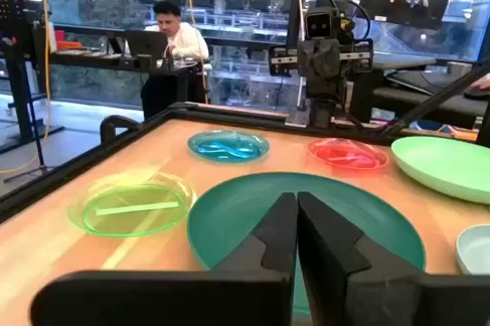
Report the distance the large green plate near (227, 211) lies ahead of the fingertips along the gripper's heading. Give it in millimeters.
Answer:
262
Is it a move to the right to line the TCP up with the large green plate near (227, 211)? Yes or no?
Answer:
No
